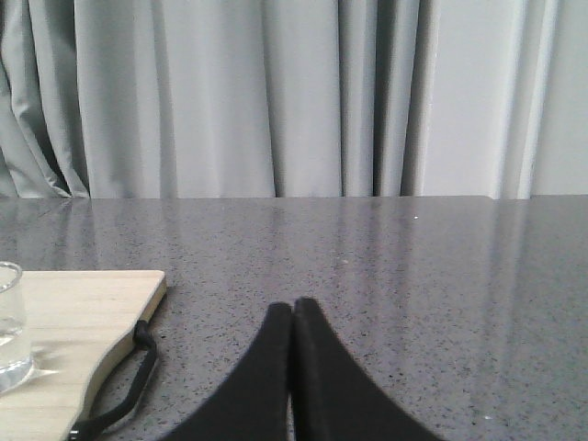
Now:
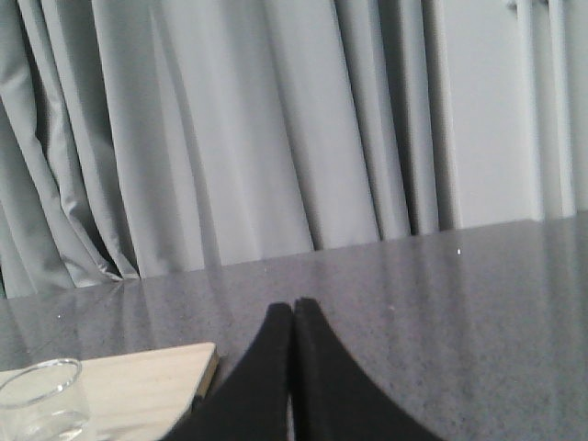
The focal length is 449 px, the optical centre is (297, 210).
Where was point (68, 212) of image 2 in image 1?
[18, 115]
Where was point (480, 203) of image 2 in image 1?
[443, 174]
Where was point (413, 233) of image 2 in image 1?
[375, 192]
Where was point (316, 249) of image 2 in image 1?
[277, 195]
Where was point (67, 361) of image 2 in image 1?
[6, 265]
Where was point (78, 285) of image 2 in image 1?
[22, 195]
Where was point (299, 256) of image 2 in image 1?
[259, 200]
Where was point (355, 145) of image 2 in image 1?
[333, 95]
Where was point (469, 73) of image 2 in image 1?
[459, 41]
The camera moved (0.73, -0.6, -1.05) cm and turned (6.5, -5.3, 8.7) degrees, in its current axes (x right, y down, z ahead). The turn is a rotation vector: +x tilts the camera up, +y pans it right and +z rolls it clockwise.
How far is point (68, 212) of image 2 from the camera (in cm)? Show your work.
Same point in image 1: (18, 115)
Lens distortion: small
With the camera's turn undone = (18, 115) rotated by (-6.5, 5.3, -8.7) degrees = (69, 208)
Disparity in y = 208 - 212 = -4 px, too small to triangulate
Estimated depth ≈ 70.2 cm
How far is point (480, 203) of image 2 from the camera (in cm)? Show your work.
Same point in image 1: (443, 174)
Lens distortion: small
With the camera's turn undone = (443, 174) rotated by (-6.5, 5.3, -8.7) degrees = (486, 199)
Disparity in x = 486 - 480 = 6 px, too small to triangulate
Estimated depth ≈ 73.8 cm
